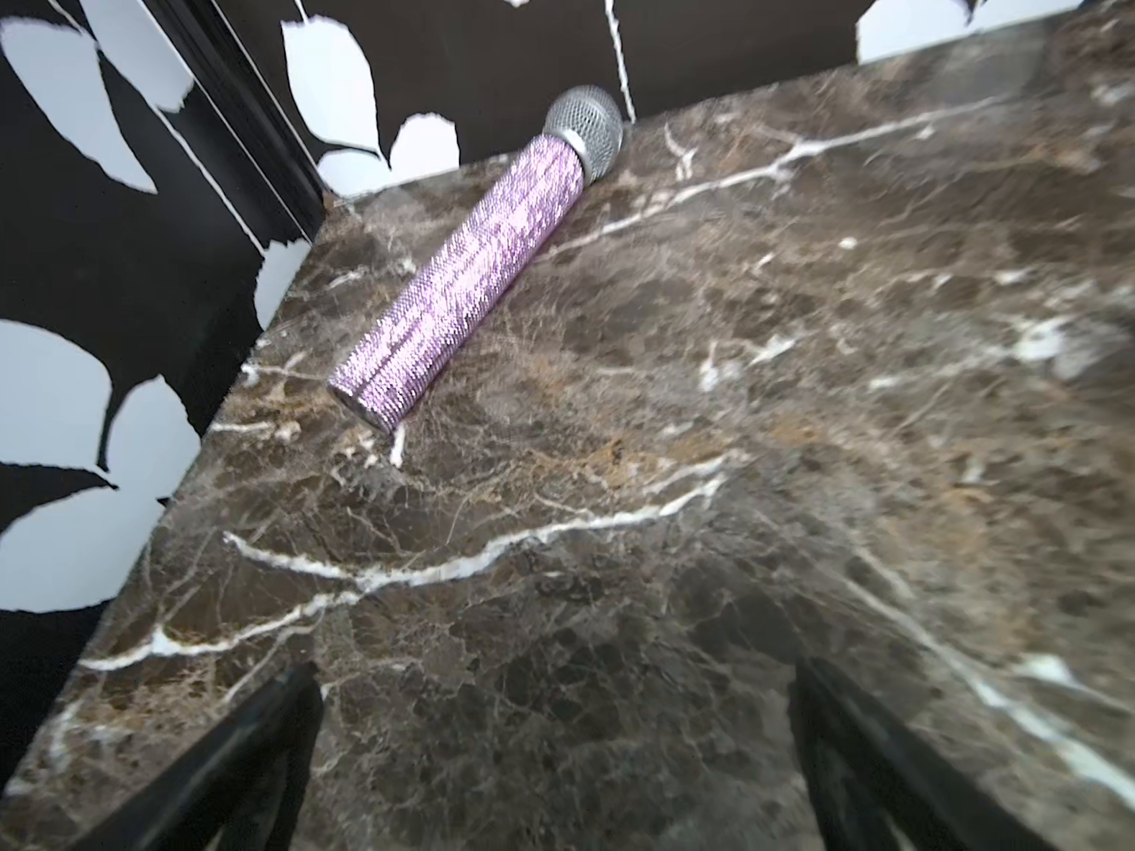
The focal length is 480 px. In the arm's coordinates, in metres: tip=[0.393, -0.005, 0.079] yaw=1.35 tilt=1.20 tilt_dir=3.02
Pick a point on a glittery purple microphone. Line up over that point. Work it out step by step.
Glittery purple microphone: pixel (467, 280)
Going straight down, the gripper lands at: (602, 739)
Error right in the picture ≈ -0.049 m
Error up in the picture ≈ 0.181 m
Picture right, in the arm's axes = (cos(yaw), sin(yaw)) = (cos(1.35), sin(1.35)) = (0.219, 0.976)
Picture up, in the arm's axes = (-sin(yaw), cos(yaw)) = (-0.976, 0.219)
Move = error right · picture right + error up · picture up = -0.049 · (0.219, 0.976) + 0.181 · (-0.976, 0.219) = (-0.187, -0.008) m
Goal = tip + move = (0.393, -0.005) + (-0.187, -0.008) = (0.206, -0.013) m
Distance to move = √((-0.187)² + (-0.008)²) = 0.187 m
Lined up before moving (within 0.02 m)? 0.187 ≥ 0.02, so no
